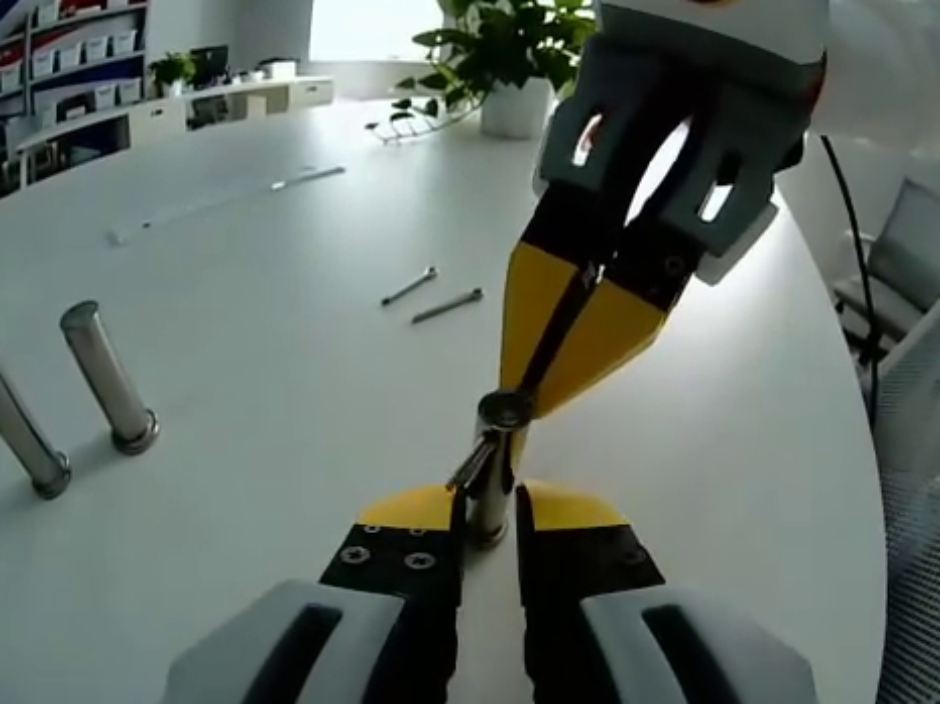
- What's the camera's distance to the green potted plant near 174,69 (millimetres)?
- 2125 millimetres
